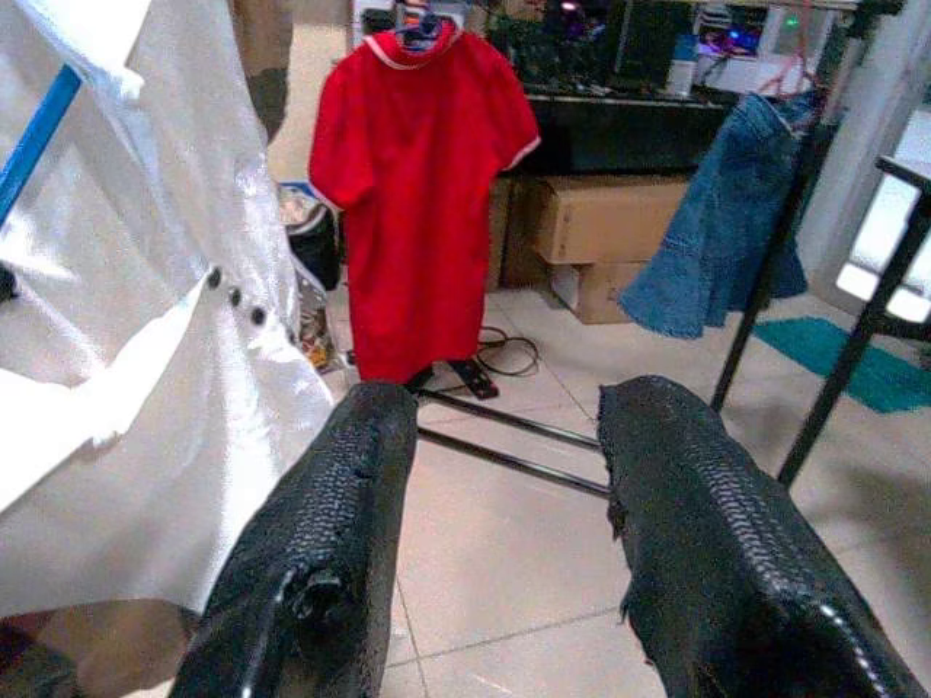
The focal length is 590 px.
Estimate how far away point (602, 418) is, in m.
0.10
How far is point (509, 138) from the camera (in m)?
1.08
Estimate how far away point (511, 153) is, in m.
1.09
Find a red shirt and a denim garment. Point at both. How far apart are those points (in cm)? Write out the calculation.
Red shirt: pixel (422, 175), depth ≈ 105.4 cm
Denim garment: pixel (729, 220), depth ≈ 81.9 cm
Gap in the image plane ≈ 46.4 cm
Depth gap = 105.4 - 81.9 = 23.5 cm
Total distance = √(gap in the image plane² + depth gap²) = √(46.4² + 23.5²) = 52.0 cm
